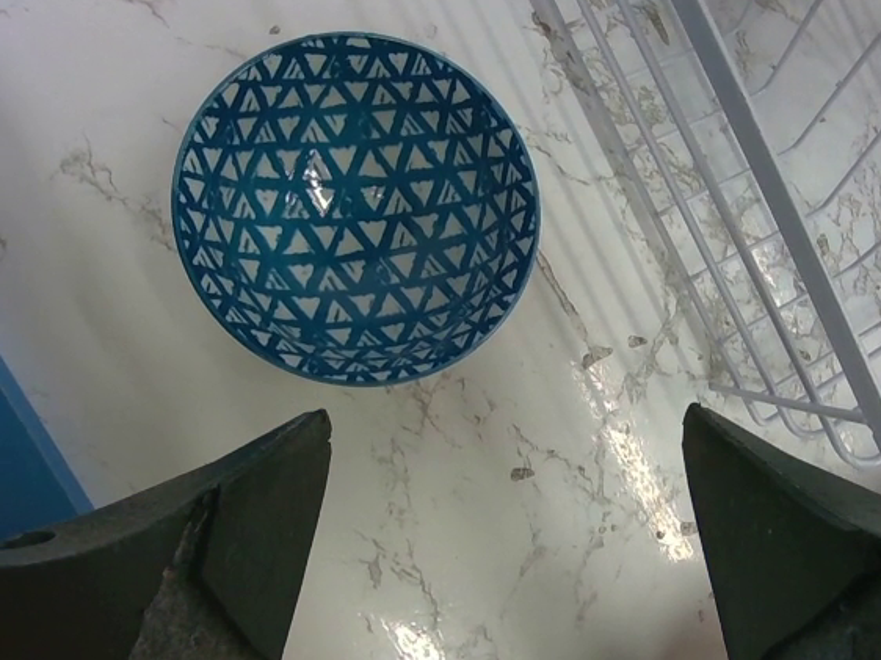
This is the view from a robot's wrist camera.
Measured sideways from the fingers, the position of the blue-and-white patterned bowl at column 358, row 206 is 5.9cm left.
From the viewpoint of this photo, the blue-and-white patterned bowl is 24.7cm away.
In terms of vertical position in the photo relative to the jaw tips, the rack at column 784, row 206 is further up.
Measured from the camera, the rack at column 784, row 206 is 17.2cm away.
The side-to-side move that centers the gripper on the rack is 7.9cm right.
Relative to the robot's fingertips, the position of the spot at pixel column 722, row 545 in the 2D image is lower.
